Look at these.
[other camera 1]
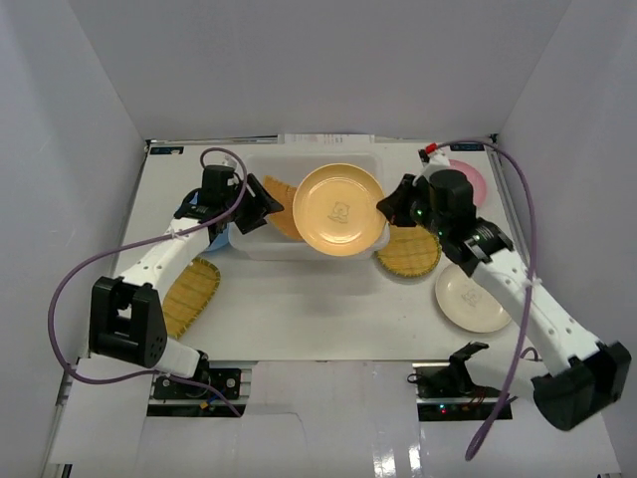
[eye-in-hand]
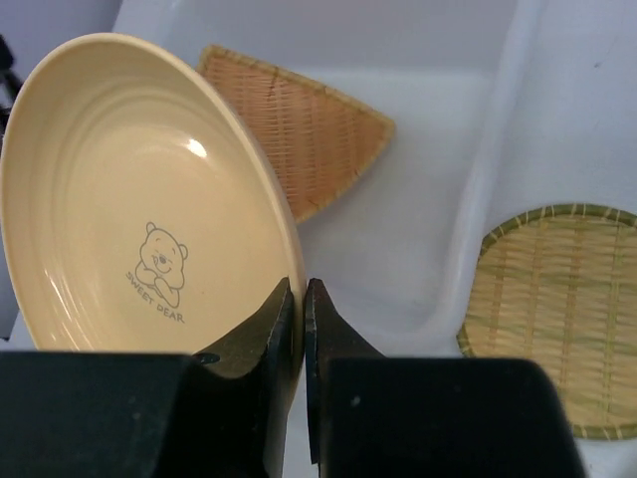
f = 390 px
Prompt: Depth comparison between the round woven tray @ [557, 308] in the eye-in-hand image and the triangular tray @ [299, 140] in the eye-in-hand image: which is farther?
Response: triangular tray

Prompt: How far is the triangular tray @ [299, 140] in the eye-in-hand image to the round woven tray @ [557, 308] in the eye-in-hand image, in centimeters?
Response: 28.3

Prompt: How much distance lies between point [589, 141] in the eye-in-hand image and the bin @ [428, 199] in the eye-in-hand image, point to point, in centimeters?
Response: 14.4

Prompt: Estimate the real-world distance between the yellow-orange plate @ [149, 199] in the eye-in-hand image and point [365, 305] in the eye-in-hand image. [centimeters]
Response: 26.0

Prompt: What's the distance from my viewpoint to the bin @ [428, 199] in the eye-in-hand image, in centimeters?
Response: 38.6

